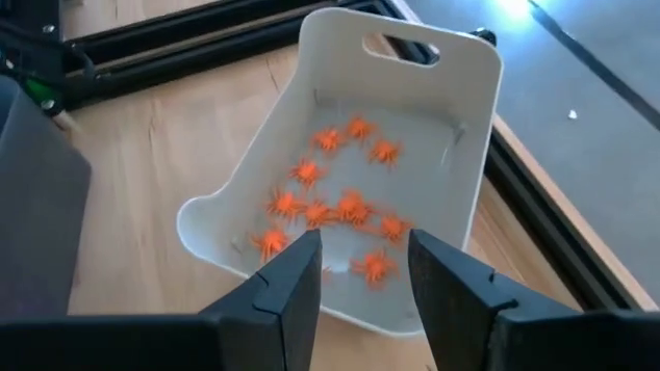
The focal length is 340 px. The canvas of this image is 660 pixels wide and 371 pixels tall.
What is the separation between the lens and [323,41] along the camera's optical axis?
0.840 ft

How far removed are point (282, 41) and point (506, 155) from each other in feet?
0.773

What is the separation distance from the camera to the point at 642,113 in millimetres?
1383

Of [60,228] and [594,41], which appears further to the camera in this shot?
[594,41]

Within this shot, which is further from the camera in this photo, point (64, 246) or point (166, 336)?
point (64, 246)

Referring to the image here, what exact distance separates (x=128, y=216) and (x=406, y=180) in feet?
0.706

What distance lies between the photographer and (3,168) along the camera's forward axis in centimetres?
19.2

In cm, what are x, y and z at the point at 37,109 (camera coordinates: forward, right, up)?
(22.8, -19.5, 5.1)

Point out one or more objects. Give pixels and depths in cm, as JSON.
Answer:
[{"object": "white tray", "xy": [394, 113], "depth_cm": 28.9}]

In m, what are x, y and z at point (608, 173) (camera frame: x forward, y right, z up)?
(1.259, 1.063, 0.048)

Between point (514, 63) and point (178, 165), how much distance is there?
1.697m

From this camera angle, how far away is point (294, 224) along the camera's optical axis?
0.811 feet

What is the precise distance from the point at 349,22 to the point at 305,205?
138mm

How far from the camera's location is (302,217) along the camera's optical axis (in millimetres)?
249

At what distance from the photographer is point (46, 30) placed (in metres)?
0.332

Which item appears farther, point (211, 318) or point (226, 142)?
point (226, 142)

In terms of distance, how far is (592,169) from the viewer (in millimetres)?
1269

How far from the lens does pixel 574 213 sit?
0.232 metres
